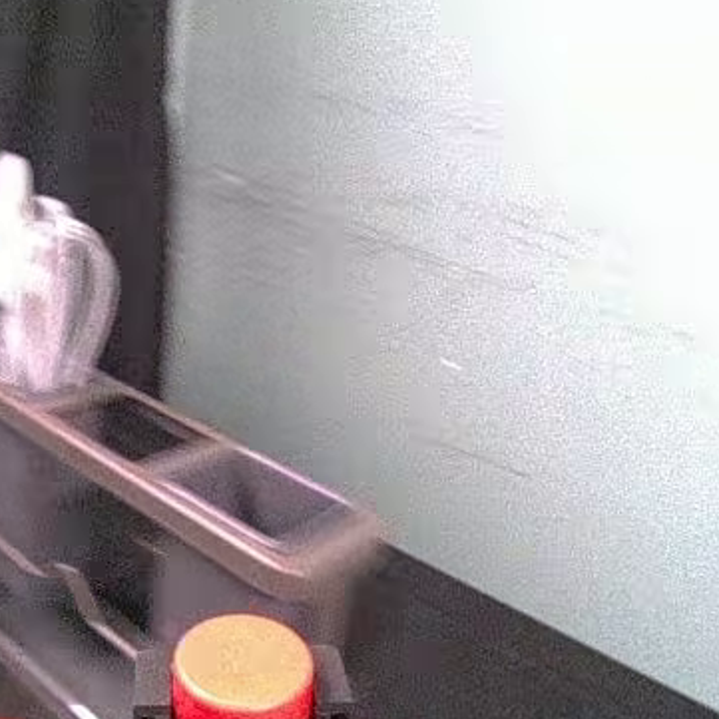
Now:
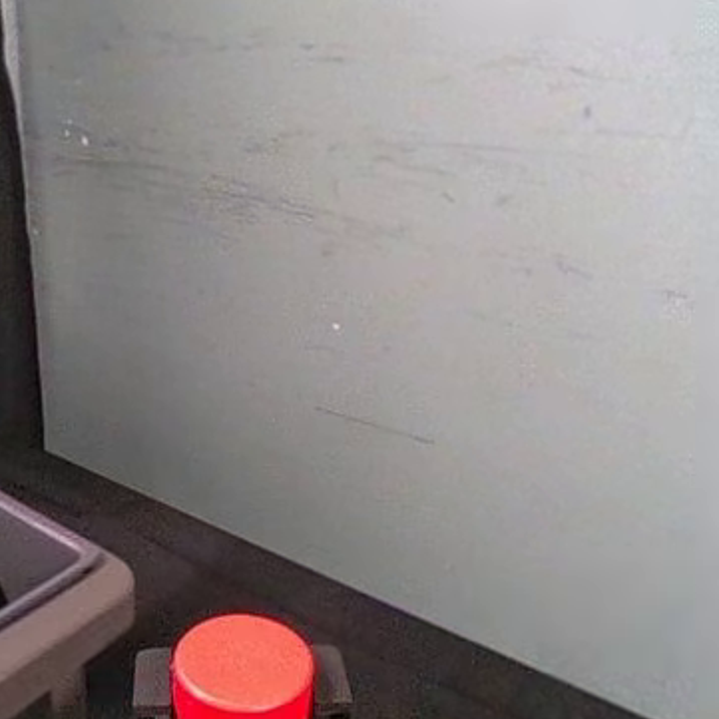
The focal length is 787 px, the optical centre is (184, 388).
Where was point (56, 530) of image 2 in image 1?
[320, 487]
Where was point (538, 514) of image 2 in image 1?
[625, 552]
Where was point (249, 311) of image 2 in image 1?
[370, 344]
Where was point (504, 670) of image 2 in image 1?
[600, 662]
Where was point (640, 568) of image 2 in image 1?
[718, 610]
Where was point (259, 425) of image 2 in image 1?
[367, 447]
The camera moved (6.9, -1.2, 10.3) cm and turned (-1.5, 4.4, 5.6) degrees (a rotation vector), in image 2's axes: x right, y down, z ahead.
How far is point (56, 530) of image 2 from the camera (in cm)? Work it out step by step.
Same point in image 1: (320, 487)
Lens distortion: small
Corrected for the turn = (320, 487) rotated by (1.5, -4.4, -5.6) degrees = (266, 455)
Disparity in x = 266 - 56 = 210 px
Pixels from centre = 266 - 184 = 82 px
Depth = (focal length * move right - pixels from centre * move ahead) / disparity = (787 * 6.9 - 82 * 10.3) / 210 = (5430.3 - 844.6) / 210 = 4585.7 / 210 = 21.8 cm
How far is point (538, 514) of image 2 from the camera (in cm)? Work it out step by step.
Same point in image 1: (625, 552)
Lens distortion: small
Corrected for the turn = (625, 552) rotated by (1.5, -4.4, -5.6) degrees = (559, 486)
Disparity in y = 486 - 514 = -28 px
Pixels from centre = 486 - 388 = 98 px
Depth = (focal length * move down - pixels from centre * move ahead) / disparity = (787 * (-1.2) - 98 * 10.3) / (-28) = (-944.4 - 1009.4) / (-28) = -1953.8 / (-28) = 69.8 cm
